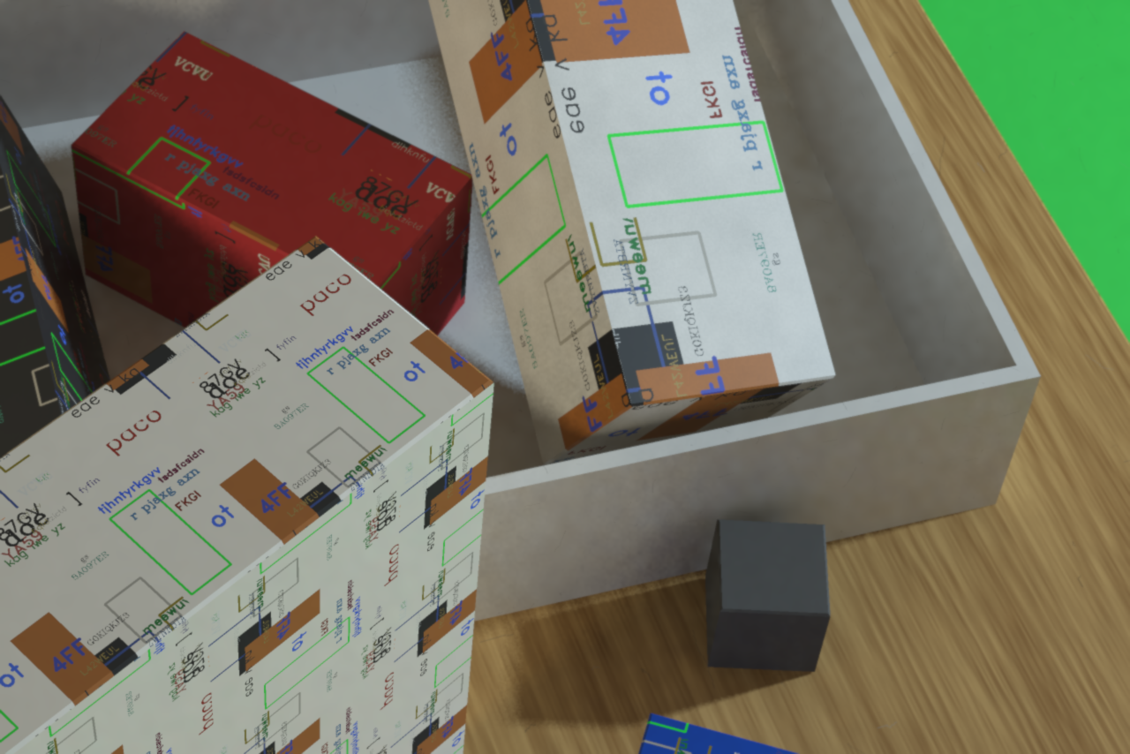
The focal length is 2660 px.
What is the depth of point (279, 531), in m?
0.56
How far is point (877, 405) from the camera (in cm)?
87.2
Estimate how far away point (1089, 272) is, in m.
2.12
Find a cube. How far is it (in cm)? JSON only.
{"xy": [766, 595], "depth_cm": 87.0}
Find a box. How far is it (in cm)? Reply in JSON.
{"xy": [259, 191], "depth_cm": 90.9}
